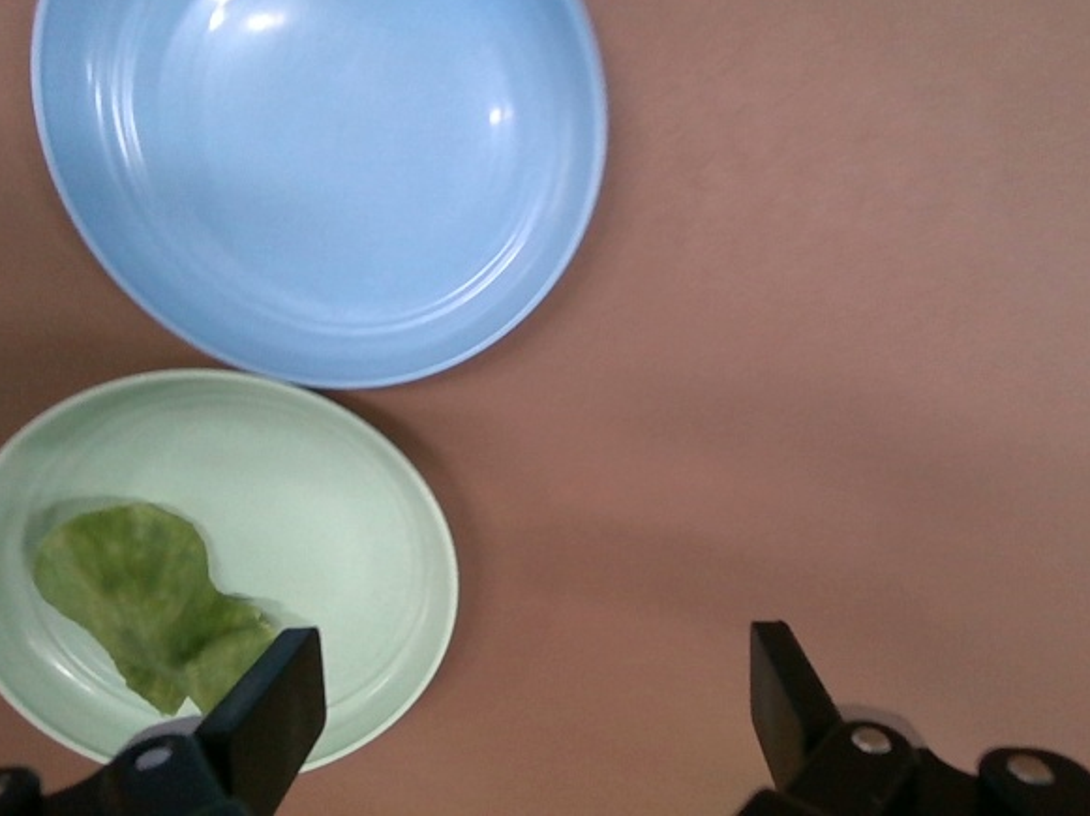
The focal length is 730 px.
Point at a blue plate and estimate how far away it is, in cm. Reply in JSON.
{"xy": [323, 130], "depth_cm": 28.2}
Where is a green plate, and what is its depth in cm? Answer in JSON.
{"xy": [323, 526], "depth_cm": 32.4}
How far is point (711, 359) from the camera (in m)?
0.34
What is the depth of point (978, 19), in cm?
31.0
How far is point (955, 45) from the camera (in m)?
0.31
